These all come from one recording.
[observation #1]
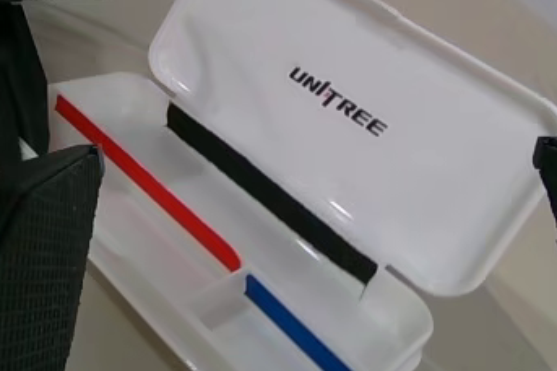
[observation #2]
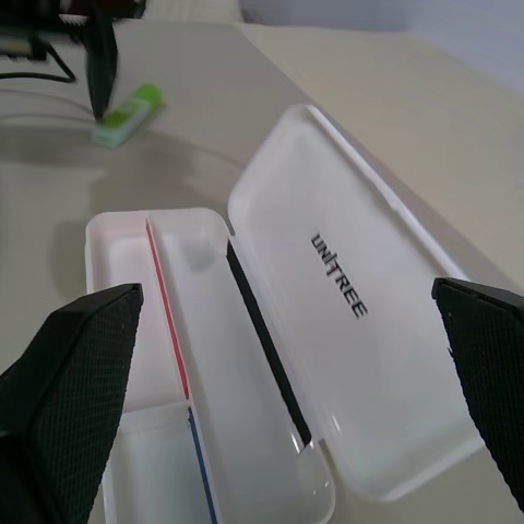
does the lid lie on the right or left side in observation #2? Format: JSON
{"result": "right"}
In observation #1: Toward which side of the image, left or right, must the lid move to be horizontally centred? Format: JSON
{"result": "left"}
